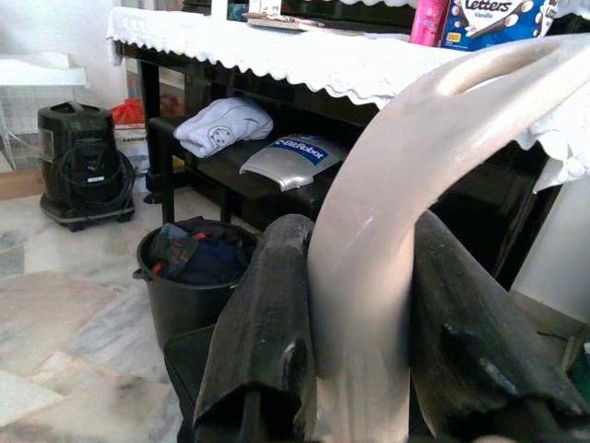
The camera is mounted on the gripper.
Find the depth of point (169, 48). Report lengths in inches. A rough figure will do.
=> 41 in
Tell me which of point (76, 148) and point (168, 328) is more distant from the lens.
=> Point (76, 148)
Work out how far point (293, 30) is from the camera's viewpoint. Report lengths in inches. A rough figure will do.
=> 30 in
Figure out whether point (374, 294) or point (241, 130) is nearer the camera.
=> Point (374, 294)
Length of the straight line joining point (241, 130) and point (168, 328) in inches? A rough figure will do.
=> 20 in
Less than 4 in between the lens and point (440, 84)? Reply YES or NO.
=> YES
